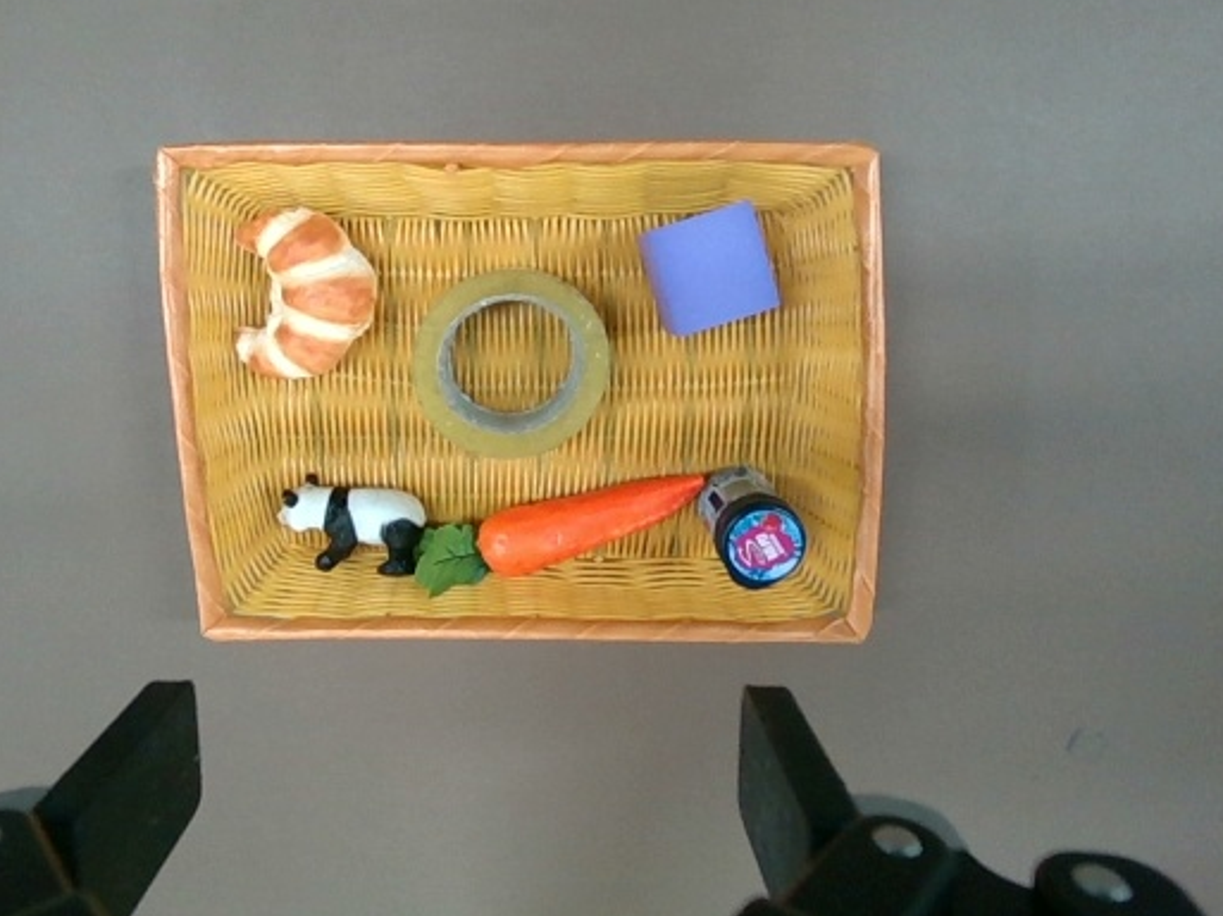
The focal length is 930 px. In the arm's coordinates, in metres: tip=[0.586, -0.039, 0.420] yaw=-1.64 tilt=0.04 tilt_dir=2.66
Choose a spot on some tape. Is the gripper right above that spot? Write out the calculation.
Tape: at (485, 430)
Spot straight below the gripper: (520, 418)
Offset right in the picture ≈ -0.020 m
Offset up in the picture ≈ -0.005 m
Picture right, in the arm's axes = (cos(yaw), sin(yaw)) = (cos(-1.64), sin(-1.64)) = (-0.069, -0.998)
Picture up, in the arm's axes = (-sin(yaw), cos(yaw)) = (0.998, -0.069)
Move = offset right × picture right + offset up × picture up = -0.020 × (-0.069, -0.998) + (-0.005) × (0.998, -0.069) = (-0.004, 0.020) m
Target = tip + move = (0.586, -0.039) + (-0.004, 0.020) = (0.582, -0.019) m
Length of the move = √((-0.004)² + 0.020²) = 0.02040 m
Lined up (within 0.02 m)? 0.02040 ≥ 0.02, so no
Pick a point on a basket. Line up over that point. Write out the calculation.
Basket: at (775, 392)
Spot straight below the gripper: (520, 418)
Offset right in the picture ≈ 0.159 m
Offset up in the picture ≈ 0.009 m
Picture right, in the arm's axes = (cos(yaw), sin(yaw)) = (cos(-1.64), sin(-1.64)) = (-0.069, -0.998)
Picture up, in the arm's axes = (-sin(yaw), cos(yaw)) = (0.998, -0.069)
Move = offset right × picture right + offset up × picture up = 0.159 × (-0.069, -0.998) + 0.009 × (0.998, -0.069) = (-0.002, -0.159) m
Target = tip + move = (0.586, -0.039) + (-0.002, -0.159) = (0.584, -0.198) m
Length of the move = √((-0.002)² + (-0.159)²) = 0.159 m
Already lined up (within 0.02 m)? 0.159 ≥ 0.02, so no
